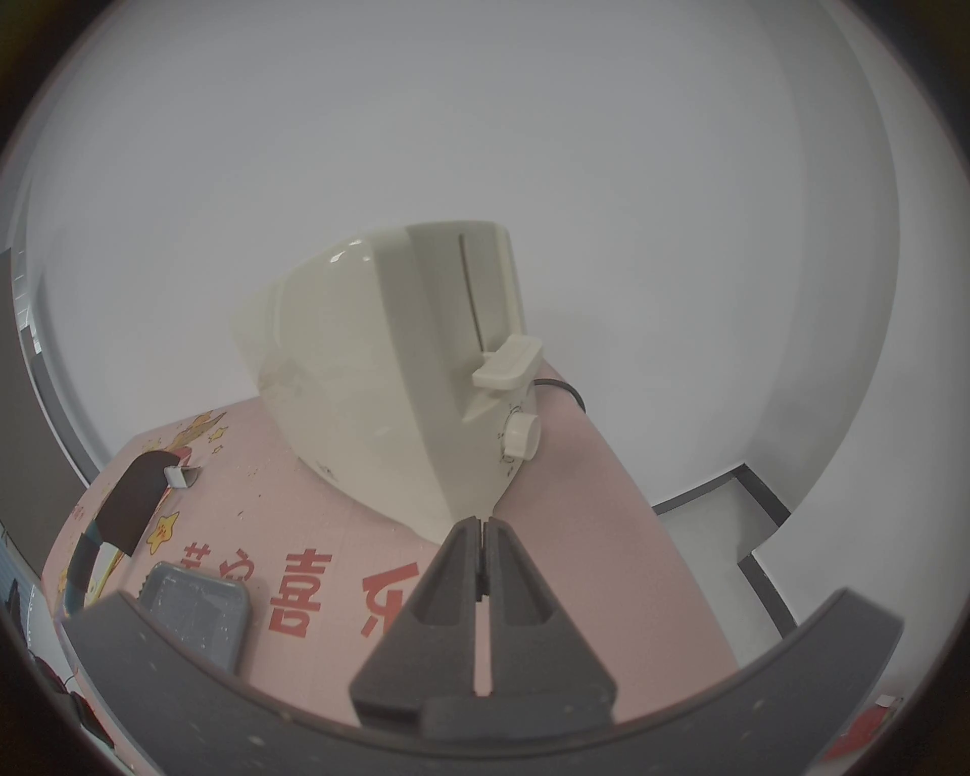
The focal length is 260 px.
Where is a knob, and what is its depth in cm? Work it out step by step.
Pixel: (520, 440)
Opposite edges: (518, 458), (525, 412)
Apparent size = √((525 - 518)² + (458 - 412)²) = 47 px
Actual size ≈ 2.7 cm
Depth = focal length · actual size / apparent size = 260 · 2.7 / 47 = 14.9 cm
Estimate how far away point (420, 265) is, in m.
0.09
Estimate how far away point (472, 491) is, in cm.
12.9
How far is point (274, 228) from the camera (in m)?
0.26
